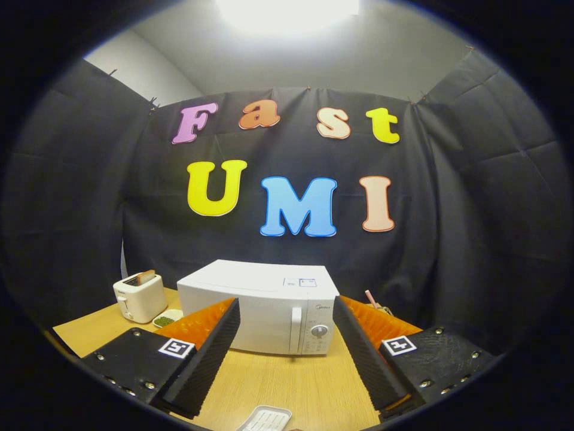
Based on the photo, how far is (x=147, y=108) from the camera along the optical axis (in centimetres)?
91.6

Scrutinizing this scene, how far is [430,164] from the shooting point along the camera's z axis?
74.3cm

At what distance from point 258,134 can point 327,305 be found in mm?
947

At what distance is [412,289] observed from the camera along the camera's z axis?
0.724 metres

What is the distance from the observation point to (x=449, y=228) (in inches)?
23.77

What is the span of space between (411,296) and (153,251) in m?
1.360

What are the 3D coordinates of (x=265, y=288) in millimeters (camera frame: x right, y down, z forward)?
(-50, 193, 425)

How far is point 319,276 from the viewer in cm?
52.3

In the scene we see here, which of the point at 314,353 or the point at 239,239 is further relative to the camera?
the point at 239,239

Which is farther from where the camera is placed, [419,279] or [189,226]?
[189,226]

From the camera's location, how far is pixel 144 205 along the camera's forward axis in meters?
0.909

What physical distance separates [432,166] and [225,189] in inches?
40.99

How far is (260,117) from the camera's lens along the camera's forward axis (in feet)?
3.154

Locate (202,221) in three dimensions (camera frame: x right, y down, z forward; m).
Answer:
(-0.420, 0.029, 0.911)

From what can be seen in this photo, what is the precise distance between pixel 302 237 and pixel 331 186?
11.88 inches

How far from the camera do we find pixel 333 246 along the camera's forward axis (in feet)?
2.831

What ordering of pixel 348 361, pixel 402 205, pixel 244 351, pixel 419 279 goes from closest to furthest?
pixel 348 361, pixel 244 351, pixel 419 279, pixel 402 205
